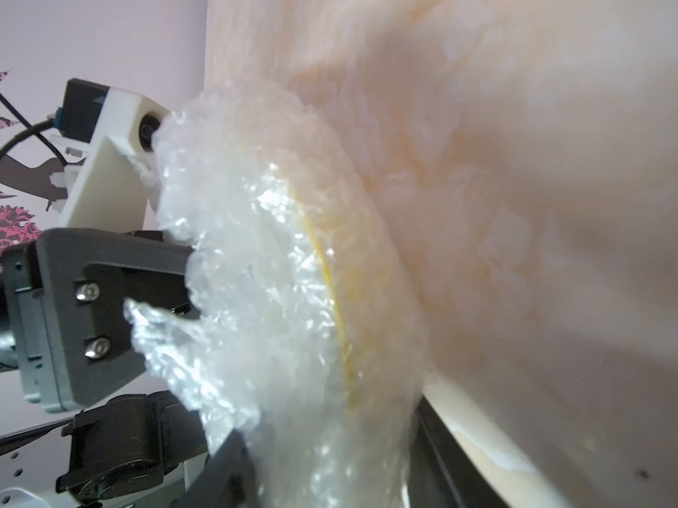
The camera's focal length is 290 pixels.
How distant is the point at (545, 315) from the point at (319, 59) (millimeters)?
178 mm

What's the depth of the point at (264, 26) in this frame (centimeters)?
25.7 cm

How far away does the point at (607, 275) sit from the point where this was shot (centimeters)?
7.2 cm

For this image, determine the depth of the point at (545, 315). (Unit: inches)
3.3 in

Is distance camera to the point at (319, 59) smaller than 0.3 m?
Yes

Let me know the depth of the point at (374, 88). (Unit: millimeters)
138 mm

